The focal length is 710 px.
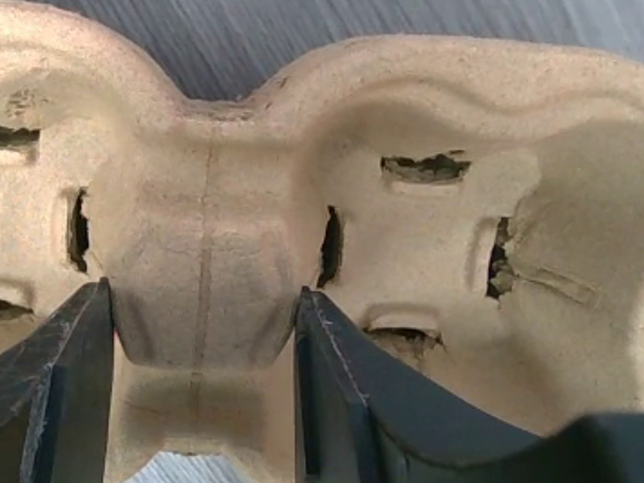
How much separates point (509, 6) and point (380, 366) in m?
0.143

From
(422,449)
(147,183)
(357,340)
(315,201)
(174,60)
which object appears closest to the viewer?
(422,449)

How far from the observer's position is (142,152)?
133mm

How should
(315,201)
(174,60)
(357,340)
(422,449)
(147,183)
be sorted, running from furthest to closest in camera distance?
(174,60) > (315,201) > (147,183) > (357,340) > (422,449)

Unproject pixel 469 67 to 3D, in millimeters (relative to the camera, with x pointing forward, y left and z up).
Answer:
(141, -28, 34)

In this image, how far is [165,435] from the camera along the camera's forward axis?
0.483 ft

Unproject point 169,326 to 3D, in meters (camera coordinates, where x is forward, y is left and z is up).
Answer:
(0.140, 0.031, -0.017)

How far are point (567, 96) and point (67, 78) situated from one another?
98mm

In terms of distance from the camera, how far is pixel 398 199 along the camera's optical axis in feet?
0.607

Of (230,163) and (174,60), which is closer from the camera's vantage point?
(230,163)

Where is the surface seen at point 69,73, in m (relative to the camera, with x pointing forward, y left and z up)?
(0.126, 0.047, 0.031)

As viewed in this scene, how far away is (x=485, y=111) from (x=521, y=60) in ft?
0.038

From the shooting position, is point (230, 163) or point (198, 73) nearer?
point (230, 163)

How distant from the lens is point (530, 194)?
0.612 feet

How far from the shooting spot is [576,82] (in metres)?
0.145

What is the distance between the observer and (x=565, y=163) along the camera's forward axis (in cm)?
17.4

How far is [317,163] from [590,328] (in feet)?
0.245

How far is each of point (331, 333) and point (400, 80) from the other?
55mm

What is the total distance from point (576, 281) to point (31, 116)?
0.132 meters

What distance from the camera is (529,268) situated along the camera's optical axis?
190mm

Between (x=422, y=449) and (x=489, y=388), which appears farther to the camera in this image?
(x=489, y=388)

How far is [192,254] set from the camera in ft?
0.441

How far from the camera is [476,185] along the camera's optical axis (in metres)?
0.188
